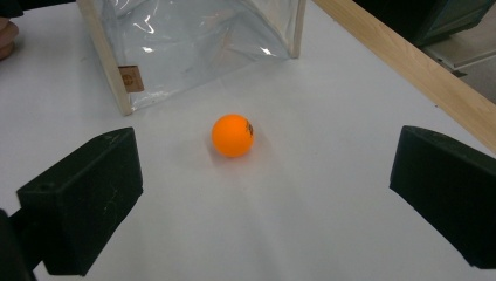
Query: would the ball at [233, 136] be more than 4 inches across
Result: No
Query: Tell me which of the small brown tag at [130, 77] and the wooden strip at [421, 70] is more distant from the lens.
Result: The wooden strip
